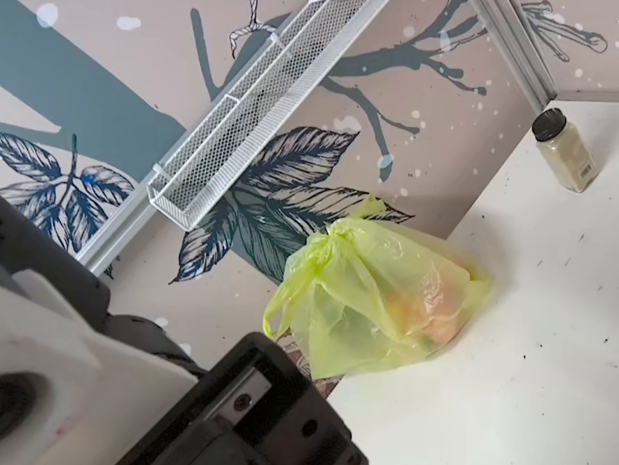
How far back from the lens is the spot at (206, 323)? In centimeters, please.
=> 74.8cm from the camera.
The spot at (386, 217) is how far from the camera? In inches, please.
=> The depth is 31.1in.
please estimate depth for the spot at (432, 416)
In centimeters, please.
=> Somewhere near 55.5cm.
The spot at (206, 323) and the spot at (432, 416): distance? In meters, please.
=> About 0.362m apart.
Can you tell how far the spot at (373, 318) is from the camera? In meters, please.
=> I'd say 0.602m.
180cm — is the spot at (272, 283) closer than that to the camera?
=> yes
